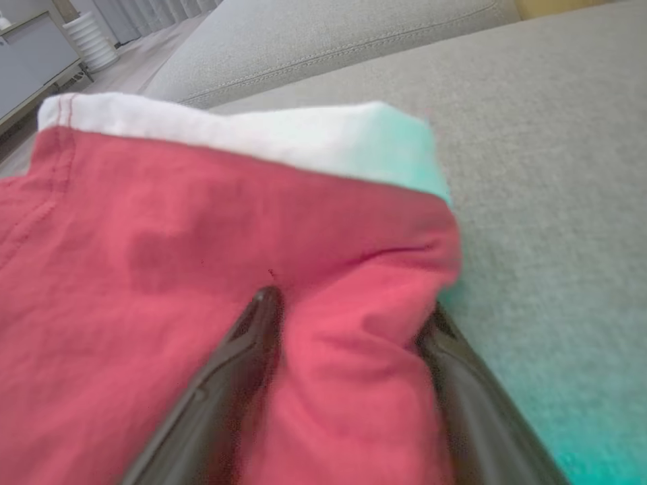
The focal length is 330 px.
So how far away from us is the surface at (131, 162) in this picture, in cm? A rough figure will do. 11
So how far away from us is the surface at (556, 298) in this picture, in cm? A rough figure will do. 8
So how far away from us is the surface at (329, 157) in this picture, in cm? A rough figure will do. 9
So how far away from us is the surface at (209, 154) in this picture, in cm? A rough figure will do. 10
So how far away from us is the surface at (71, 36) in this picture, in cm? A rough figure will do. 248
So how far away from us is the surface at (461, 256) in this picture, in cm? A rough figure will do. 10
